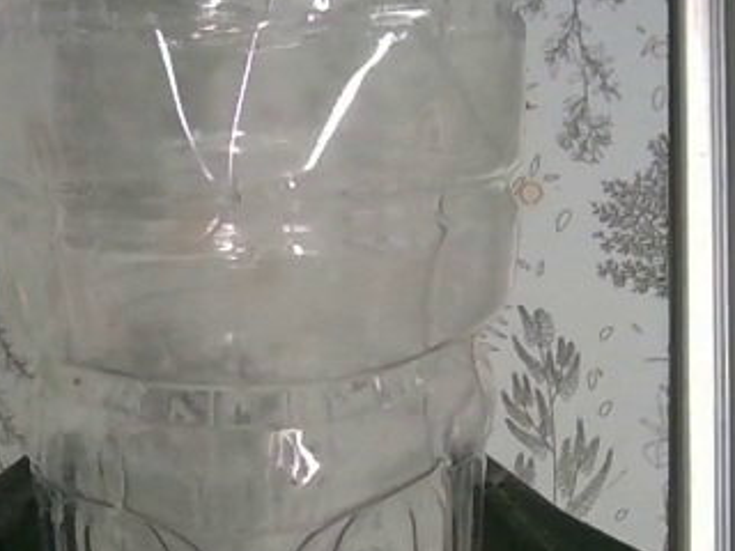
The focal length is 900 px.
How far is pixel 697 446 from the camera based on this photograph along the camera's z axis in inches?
11.84

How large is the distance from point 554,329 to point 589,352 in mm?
13

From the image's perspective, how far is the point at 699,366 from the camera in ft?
0.998

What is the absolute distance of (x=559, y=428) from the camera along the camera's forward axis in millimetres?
305

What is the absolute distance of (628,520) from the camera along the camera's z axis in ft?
0.980

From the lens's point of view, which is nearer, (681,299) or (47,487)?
(47,487)

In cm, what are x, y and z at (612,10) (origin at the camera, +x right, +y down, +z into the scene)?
(8.2, -8.9, 32.3)

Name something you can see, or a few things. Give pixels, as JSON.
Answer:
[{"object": "colourless bottle", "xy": [260, 368]}]

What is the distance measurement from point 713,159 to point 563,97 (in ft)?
0.172

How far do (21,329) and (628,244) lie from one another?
0.217m

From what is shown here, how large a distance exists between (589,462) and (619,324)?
0.153 ft

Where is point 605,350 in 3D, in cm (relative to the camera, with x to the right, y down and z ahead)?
(7.8, 2.5, 30.7)

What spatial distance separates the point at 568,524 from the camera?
10.7cm

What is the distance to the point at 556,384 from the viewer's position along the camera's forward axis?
30.7 cm

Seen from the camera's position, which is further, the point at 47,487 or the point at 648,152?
the point at 648,152

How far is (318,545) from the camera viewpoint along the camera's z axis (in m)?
0.092

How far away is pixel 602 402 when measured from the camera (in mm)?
305
